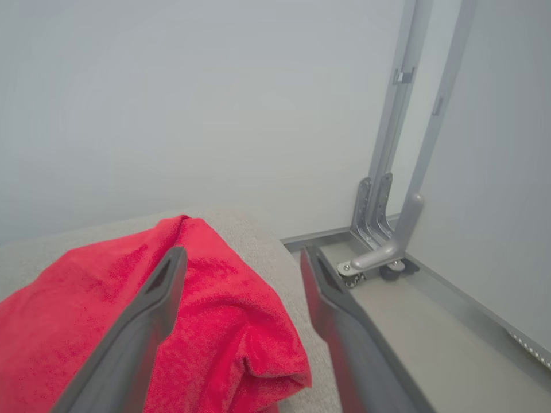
Pixel x=295, y=29 has a depth from the camera of 65.1 cm.
Measured from the camera, pixel x=3, y=289 is 25.7 cm away.
Seen from the camera, of pixel x=216, y=301 and pixel x=237, y=125 the further one is pixel x=237, y=125.
The camera is separated from pixel x=278, y=136 by 73.8 cm.
